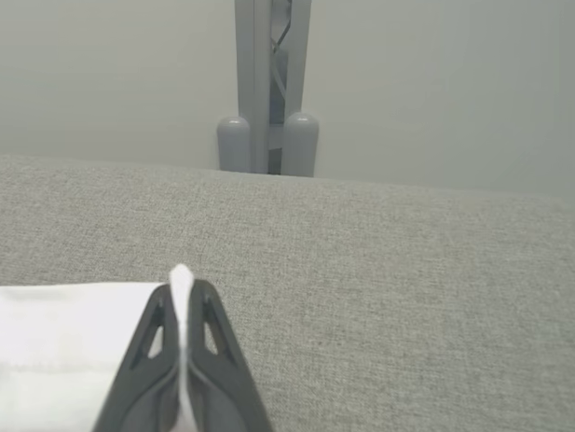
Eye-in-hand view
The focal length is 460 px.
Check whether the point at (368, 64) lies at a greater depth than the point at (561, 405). yes
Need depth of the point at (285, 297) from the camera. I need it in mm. ~214 millimetres
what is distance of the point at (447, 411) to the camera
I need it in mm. ~182 millimetres
